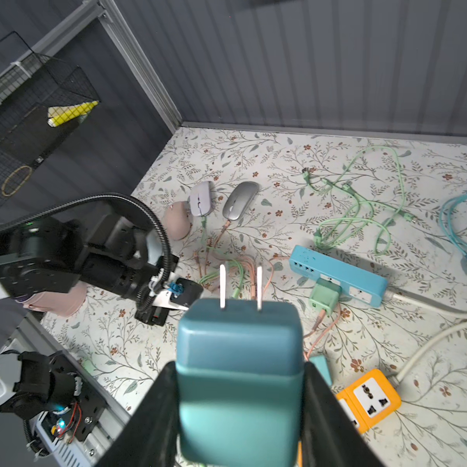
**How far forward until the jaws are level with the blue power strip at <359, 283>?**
Still 276 millimeters.

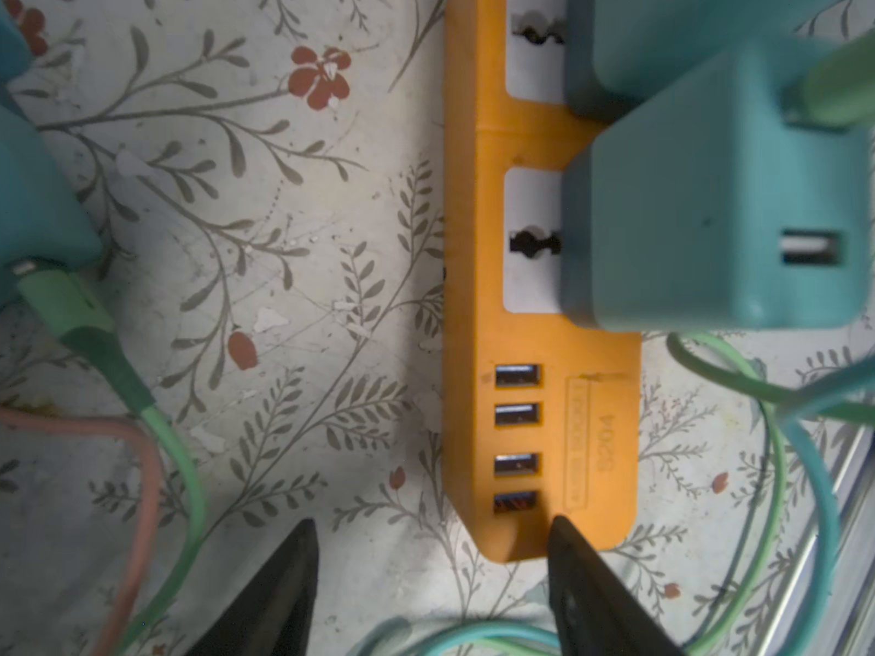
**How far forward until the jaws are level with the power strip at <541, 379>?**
Still 17 millimeters.

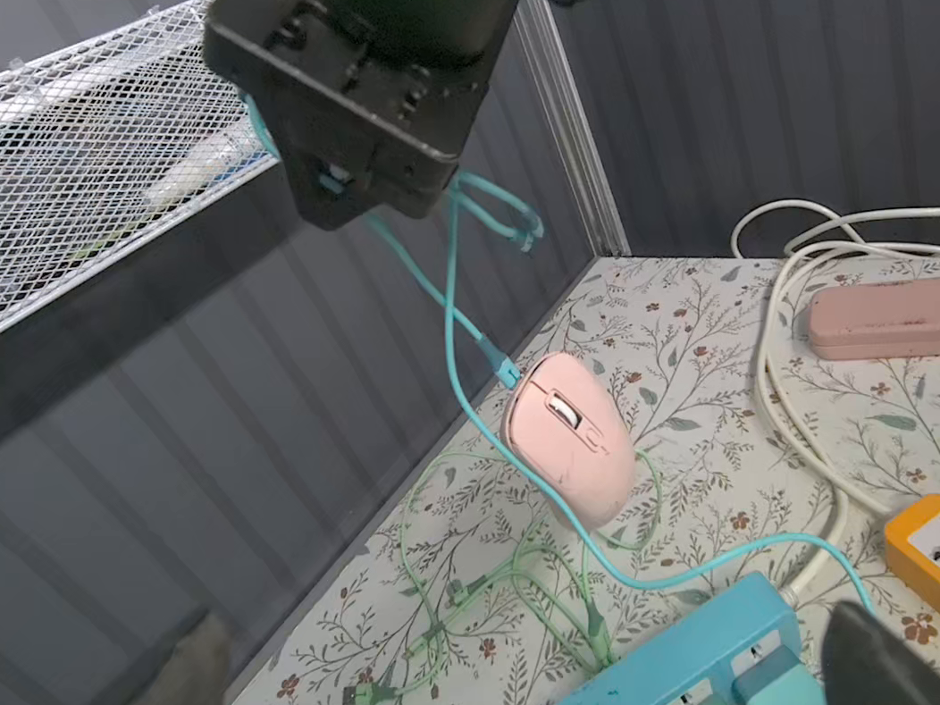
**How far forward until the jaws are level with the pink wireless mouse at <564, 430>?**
Still 179 millimeters.

